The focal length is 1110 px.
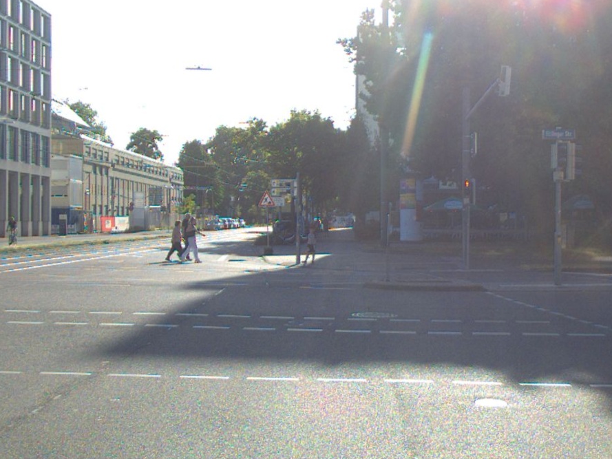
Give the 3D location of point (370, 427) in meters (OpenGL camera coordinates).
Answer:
(0.51, -1.49, -8.81)

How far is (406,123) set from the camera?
48243mm

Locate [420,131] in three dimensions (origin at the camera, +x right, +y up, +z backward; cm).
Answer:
(514, 418, -4955)

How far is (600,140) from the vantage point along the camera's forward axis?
43562 millimetres

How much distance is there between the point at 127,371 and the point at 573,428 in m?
4.90

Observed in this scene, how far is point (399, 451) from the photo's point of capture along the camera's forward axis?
7715mm

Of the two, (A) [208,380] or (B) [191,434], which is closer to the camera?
(B) [191,434]

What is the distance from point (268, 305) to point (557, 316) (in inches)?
205

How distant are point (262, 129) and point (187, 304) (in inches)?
2355

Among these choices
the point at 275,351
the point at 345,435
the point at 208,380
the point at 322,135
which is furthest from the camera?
the point at 322,135

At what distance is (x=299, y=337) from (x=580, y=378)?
488 centimetres

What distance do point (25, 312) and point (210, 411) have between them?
32.2ft

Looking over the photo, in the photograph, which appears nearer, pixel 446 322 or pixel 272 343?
pixel 272 343

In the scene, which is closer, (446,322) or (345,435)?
(345,435)

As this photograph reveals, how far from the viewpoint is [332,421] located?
29.4ft

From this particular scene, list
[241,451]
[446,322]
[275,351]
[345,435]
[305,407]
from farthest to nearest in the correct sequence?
[446,322]
[275,351]
[305,407]
[345,435]
[241,451]

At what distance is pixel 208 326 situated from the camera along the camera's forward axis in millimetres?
16561

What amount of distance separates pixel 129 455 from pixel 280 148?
69.6 meters

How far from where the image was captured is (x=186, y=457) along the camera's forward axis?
24.9ft

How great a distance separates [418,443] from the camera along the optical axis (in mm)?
8077

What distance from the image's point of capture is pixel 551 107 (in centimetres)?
4244

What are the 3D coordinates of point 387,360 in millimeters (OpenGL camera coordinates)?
(944, -1450, -12838)

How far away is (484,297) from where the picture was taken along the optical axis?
72.9ft
